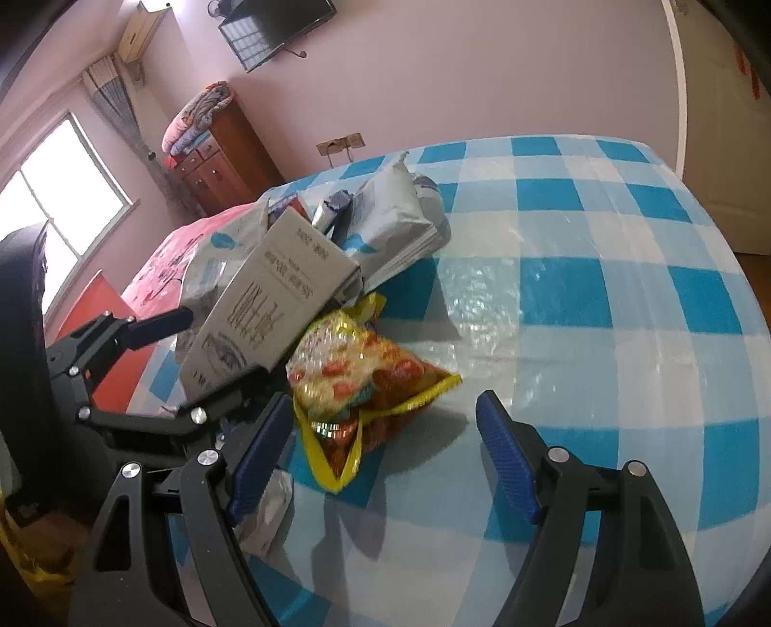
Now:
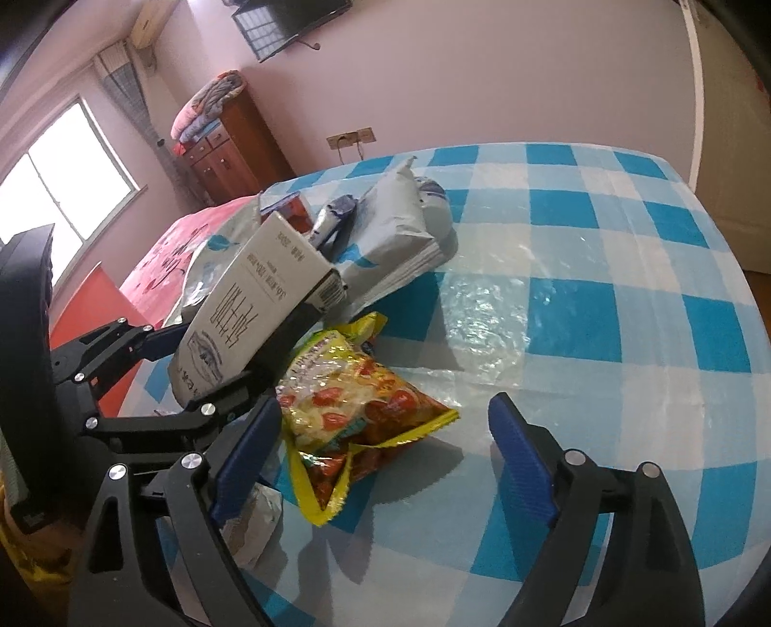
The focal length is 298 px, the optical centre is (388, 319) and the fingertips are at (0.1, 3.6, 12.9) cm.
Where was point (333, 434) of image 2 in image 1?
[344, 403]
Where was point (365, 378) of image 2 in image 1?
[370, 350]
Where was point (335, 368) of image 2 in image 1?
[341, 343]
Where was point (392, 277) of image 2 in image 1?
[394, 261]
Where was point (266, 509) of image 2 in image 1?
[277, 490]
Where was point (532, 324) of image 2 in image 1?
[525, 299]
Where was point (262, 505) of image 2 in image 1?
[274, 487]
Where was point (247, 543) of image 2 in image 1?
[259, 529]
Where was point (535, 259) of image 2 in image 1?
[525, 241]
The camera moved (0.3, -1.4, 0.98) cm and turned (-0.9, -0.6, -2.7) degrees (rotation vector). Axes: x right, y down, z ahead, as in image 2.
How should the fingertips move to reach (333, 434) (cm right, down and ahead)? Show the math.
Match in image 1: (344, 403)
Lens distortion: too large to triangulate
Depth: about 11.2 cm
Right of the camera: about -2.2 cm
Down from the camera: about 4.6 cm
Offset = (right, down, depth) - fingertips = (-2.2, 4.6, 11.2) - (0.1, 3.6, 12.9) = (-2.3, 1.0, -1.7) cm
Is that point where the fingertips would close? maybe
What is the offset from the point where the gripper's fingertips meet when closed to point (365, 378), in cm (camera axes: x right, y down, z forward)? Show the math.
Match in image 1: (370, 350)
Lens distortion: small
Without the rotation = (370, 350) rotated by (0.9, 0.6, 2.7) degrees = (372, 344)
Parallax in y = 344 - 378 = -34 px
Pixels from centre = 344 - 319 = 25 px
Depth = (focal length * move down - pixels from centre * move ahead) / parallax = (298 * (-1.4) - 25 * 0.98) / (-34) = (-417.2 - 24.5) / (-34) = -441.7 / (-34) = 13.0 cm
Right of the camera = (x - centre x) * depth / focal length = (365 - 388) * 13.0 / 298 = -1.0 cm
Down from the camera = (y - centre y) * depth / focal length = (378 - 319) * 13.0 / 298 = 2.6 cm
Offset = (right, down, depth) - fingertips = (-1.0, 2.6, 13.0) - (0.1, 3.6, 12.9) = (-1.1, -1.0, 0.1) cm
Is that point where the fingertips would close? maybe
